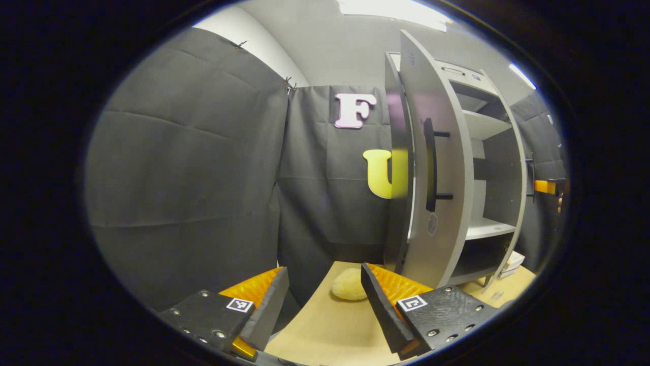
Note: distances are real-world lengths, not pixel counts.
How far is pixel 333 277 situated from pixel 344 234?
1.042ft

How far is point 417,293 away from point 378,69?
3123 mm

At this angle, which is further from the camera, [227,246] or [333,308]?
[227,246]

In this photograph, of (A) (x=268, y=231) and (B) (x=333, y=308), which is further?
(A) (x=268, y=231)

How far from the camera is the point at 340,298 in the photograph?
1.619 ft

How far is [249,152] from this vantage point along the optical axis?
0.755 metres

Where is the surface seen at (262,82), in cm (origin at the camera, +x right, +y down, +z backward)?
(-39.9, -75.0, -78.8)

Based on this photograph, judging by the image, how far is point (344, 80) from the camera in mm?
2493

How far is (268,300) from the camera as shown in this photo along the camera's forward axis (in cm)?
7.9

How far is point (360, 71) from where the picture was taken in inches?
83.79

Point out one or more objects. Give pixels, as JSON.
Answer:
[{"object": "tabletop", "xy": [330, 330]}]

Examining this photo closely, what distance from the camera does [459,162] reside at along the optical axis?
6.22 inches

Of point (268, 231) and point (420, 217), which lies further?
point (268, 231)

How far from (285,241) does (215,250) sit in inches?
19.04

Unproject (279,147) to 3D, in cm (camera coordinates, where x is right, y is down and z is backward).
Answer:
(-29.0, -27.8, -99.5)

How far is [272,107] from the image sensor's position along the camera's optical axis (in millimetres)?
914

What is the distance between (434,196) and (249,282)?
0.243 m

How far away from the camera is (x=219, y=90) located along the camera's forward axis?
0.513m
